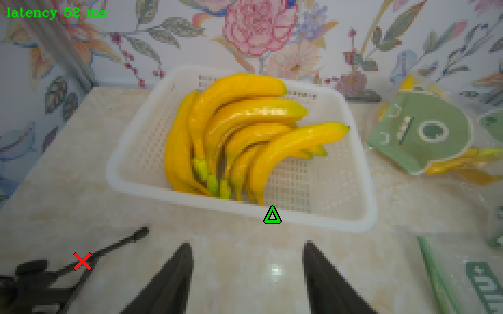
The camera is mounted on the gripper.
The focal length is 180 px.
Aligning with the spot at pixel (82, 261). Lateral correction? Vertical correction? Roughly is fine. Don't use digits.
left: one hundred ninety-one millimetres / down: one hundred seven millimetres
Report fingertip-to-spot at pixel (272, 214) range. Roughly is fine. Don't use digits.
one hundred fourteen millimetres
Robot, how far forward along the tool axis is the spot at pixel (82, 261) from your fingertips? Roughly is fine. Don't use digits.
sixty-five millimetres
